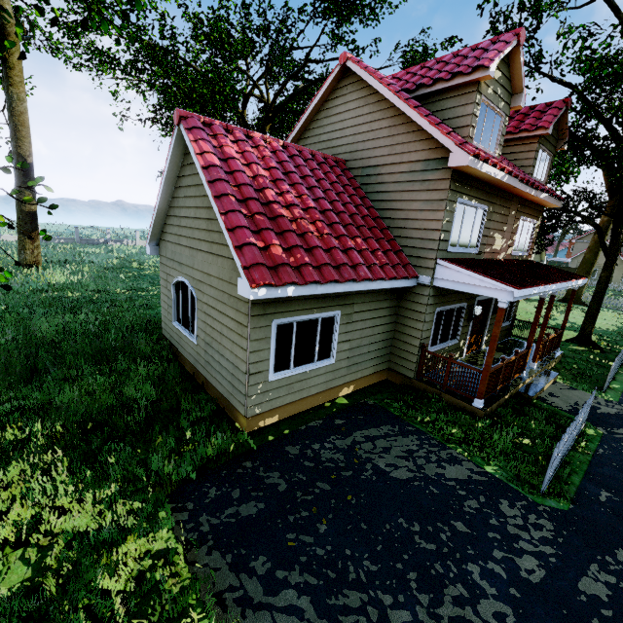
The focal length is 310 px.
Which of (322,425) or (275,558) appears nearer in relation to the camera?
(275,558)

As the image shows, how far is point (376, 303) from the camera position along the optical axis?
855 cm

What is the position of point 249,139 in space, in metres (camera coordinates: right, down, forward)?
(-1.59, -4.42, 8.02)

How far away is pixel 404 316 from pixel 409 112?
17.9ft

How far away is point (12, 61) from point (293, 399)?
77.3ft

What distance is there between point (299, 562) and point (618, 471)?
723 centimetres

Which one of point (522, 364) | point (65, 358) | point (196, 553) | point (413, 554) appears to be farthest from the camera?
point (522, 364)

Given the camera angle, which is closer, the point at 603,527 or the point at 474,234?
the point at 603,527

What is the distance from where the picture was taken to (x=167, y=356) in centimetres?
945

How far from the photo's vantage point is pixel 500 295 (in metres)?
7.24

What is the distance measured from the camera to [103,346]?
368 inches

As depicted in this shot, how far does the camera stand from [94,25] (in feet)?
13.9

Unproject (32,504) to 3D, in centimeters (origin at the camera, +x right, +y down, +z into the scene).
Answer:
(-407, 282, 455)

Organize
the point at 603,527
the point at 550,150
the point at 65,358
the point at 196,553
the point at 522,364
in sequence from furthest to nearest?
1. the point at 550,150
2. the point at 522,364
3. the point at 65,358
4. the point at 603,527
5. the point at 196,553

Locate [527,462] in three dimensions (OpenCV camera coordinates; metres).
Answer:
(4.56, 3.20, 6.59)

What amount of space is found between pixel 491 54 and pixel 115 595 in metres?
11.9

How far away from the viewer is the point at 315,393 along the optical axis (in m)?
7.90

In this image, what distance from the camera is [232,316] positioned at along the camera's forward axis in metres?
6.61

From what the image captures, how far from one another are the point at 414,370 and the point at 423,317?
1.60m

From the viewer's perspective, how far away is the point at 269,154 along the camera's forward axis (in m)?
7.87

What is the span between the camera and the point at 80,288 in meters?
17.1

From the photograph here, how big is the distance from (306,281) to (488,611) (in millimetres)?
5382

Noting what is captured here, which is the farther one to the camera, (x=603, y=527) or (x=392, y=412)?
(x=392, y=412)
